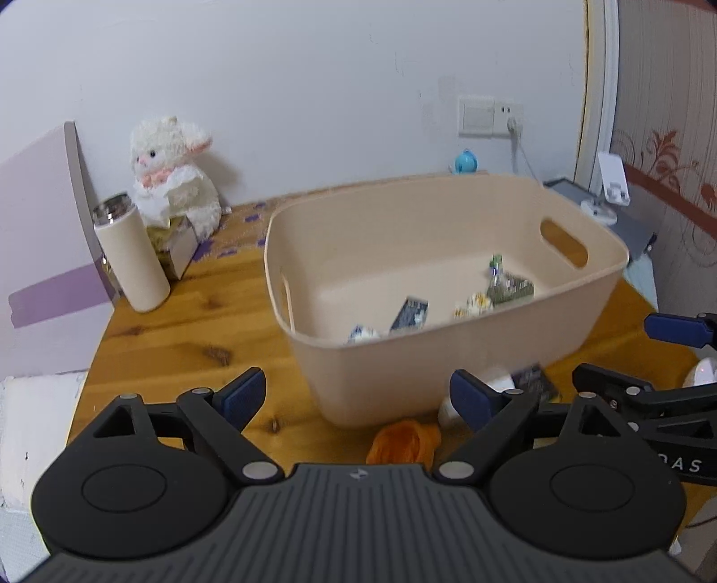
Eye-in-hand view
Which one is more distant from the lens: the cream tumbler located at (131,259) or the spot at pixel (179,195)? the spot at pixel (179,195)
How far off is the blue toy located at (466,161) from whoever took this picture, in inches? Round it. 24 in
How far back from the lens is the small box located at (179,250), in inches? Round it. 18 in
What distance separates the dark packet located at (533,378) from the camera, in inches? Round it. 9 in
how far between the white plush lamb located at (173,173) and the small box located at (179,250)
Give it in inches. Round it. 5 in
